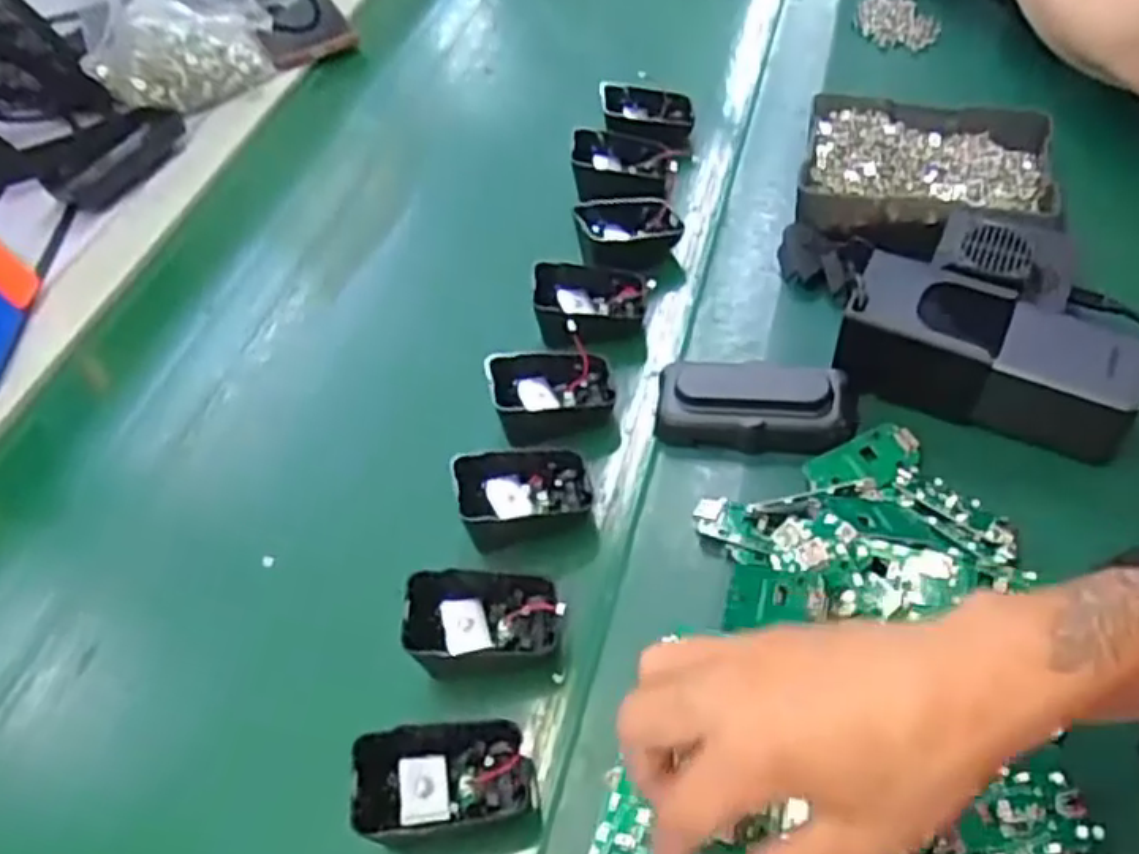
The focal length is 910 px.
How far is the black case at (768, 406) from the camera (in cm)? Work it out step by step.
Endpoints: (657, 406), (857, 409)
Real size ≈ 11.0 cm
Apparent size = sqrt((857 - 657)^2 + (409 - 406)^2) = 200 px
Depth = focal length * real size / apparent size = 910 * 11.0 / 200 = 50.0 cm
